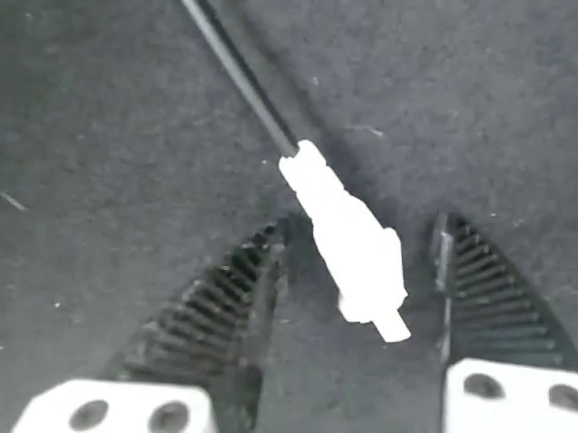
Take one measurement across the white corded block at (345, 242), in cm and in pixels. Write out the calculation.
Actual size ≈ 1.6 cm
Edge pixels: (321, 253), (383, 227)
Size in the image = sqrt((383 - 321)^2 + (253 - 227)^2) = 67 px
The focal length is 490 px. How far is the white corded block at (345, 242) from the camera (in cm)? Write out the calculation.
Depth = focal length * actual size / size in the image = 490 * 1.6 / 67 = 11.7 cm
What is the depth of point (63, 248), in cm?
12.5
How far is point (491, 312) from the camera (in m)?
0.092
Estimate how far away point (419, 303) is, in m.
0.132
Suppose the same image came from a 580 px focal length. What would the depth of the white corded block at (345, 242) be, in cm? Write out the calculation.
Depth = focal length * actual size / size in the image = 580 * 1.6 / 67 = 13.9 cm
